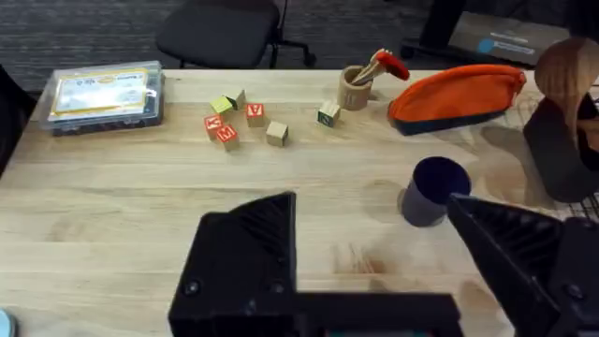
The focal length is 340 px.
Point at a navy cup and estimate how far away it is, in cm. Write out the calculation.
Position in the image: (433, 191)
Edges: (403, 217), (458, 164)
Size in the image = √((458 - 403)² + (217 - 164)²) = 76 px
Physical size ≈ 11.3 cm
Distance from the camera = focal length · physical size / size in the image = 340 · 11.3 / 76 = 50.6 cm
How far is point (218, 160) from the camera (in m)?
0.59
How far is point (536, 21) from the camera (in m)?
2.09
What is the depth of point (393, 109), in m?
0.59
